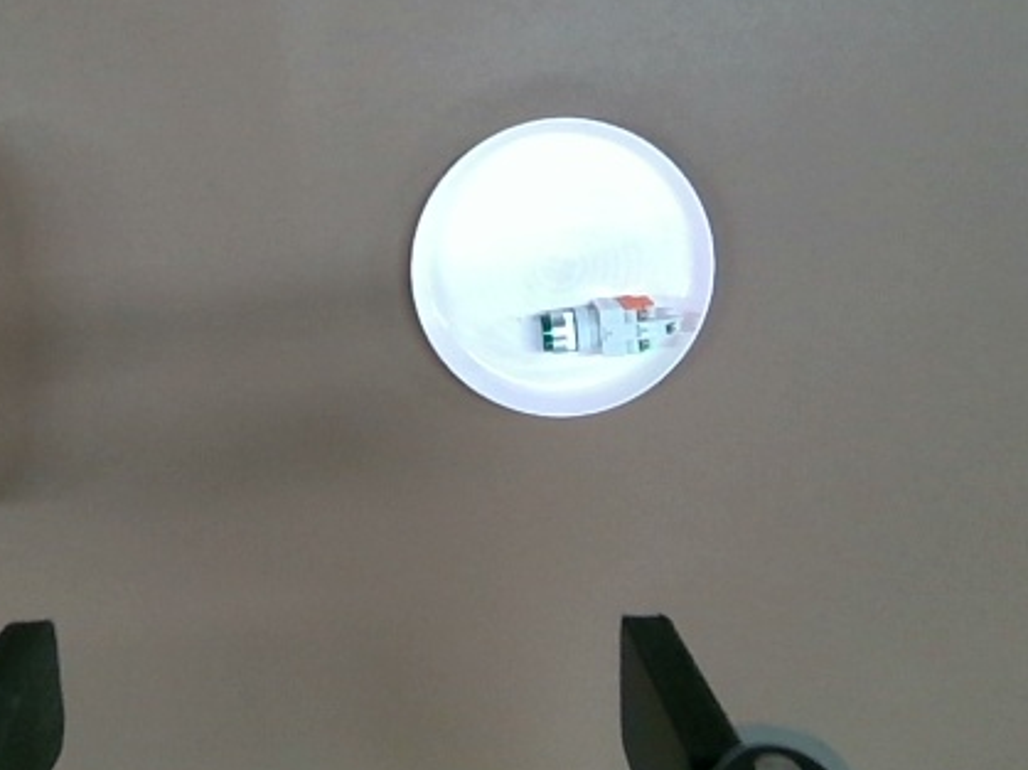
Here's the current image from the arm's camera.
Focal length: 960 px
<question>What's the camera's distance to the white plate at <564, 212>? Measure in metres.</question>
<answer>around 0.593 m</answer>
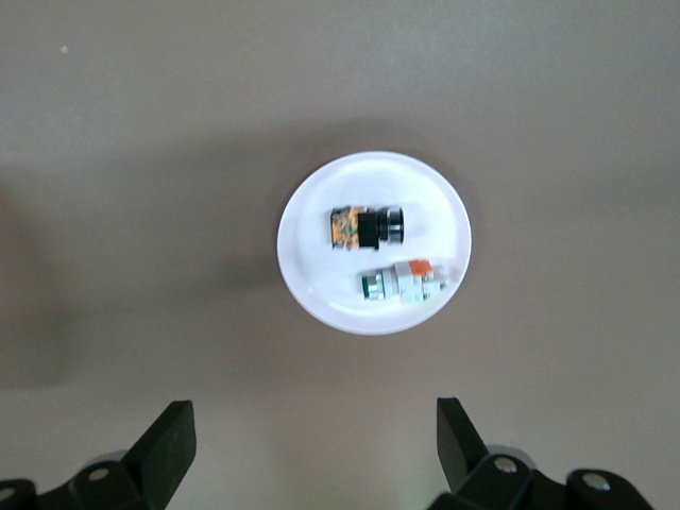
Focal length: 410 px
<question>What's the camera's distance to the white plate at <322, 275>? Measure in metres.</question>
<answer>around 0.420 m</answer>
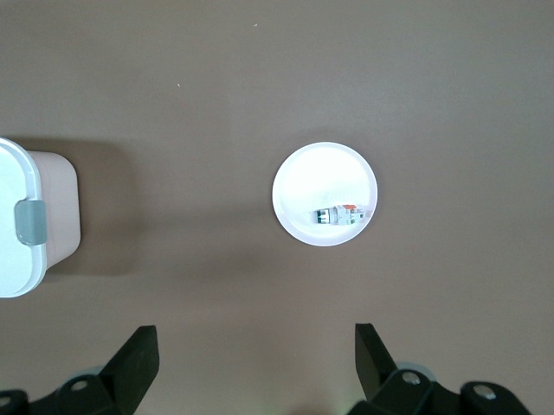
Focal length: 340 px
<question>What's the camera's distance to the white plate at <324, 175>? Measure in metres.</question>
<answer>around 0.600 m</answer>
